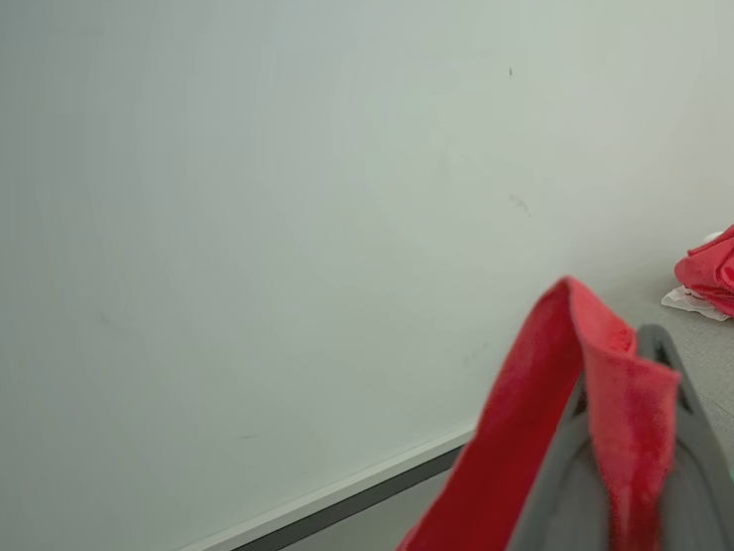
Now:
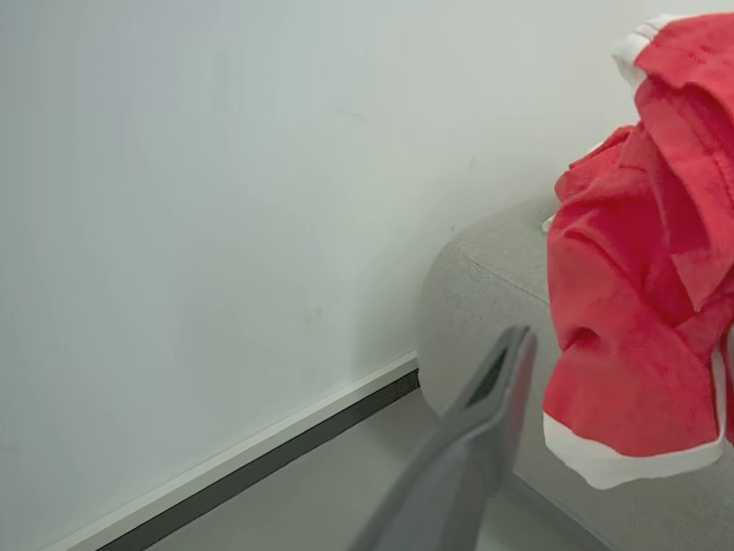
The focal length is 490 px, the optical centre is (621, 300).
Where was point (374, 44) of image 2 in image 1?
[551, 137]
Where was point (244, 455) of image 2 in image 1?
[413, 448]
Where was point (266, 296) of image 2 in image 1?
[450, 324]
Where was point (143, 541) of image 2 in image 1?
[335, 505]
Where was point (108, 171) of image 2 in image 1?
[370, 228]
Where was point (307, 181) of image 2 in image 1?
[491, 239]
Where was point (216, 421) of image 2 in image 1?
[400, 417]
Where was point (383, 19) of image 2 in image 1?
[559, 119]
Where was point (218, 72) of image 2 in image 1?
[447, 161]
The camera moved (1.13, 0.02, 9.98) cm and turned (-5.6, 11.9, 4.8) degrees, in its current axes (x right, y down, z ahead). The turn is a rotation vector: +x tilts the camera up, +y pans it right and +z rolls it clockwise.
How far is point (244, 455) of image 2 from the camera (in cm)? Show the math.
Match in image 1: (413, 448)
Lens distortion: too large to triangulate
Estimated depth ≈ 56.7 cm
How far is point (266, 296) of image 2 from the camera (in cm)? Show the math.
Match in image 1: (450, 324)
Lens distortion: too large to triangulate
Estimated depth ≈ 51.9 cm
